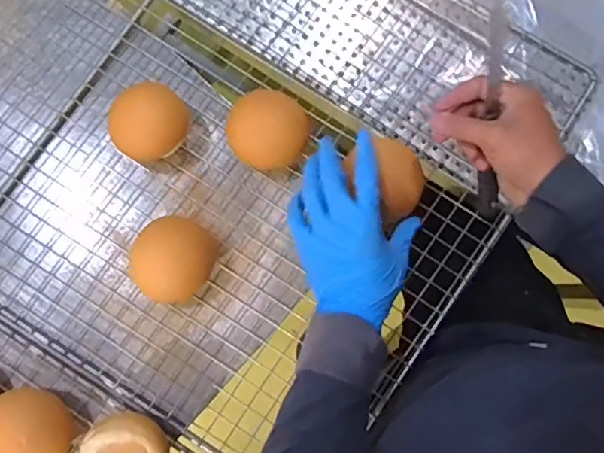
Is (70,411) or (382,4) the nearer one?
(70,411)

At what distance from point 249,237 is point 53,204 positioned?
205mm

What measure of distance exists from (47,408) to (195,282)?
17.7 centimetres

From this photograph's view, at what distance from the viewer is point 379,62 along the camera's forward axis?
60.7 centimetres

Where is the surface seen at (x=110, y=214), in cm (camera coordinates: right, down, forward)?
(-19.9, -1.3, 58.3)

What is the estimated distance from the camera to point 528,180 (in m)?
0.446

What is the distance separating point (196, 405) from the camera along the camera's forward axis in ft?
1.832

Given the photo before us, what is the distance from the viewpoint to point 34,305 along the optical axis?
0.566 metres

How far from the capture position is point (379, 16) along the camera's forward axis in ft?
2.024

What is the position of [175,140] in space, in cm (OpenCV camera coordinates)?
(-13.1, -8.9, 58.3)

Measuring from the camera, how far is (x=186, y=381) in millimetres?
563

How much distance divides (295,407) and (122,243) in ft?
0.843

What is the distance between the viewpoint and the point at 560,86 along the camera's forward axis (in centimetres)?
59.0

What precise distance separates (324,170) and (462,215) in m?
0.158

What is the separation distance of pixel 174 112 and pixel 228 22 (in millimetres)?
117

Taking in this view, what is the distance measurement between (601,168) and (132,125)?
1.606 ft

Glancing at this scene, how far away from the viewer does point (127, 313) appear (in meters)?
0.567

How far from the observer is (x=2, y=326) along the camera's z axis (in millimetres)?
562

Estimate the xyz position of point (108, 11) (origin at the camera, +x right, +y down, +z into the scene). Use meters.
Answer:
(-0.207, -0.230, 0.601)
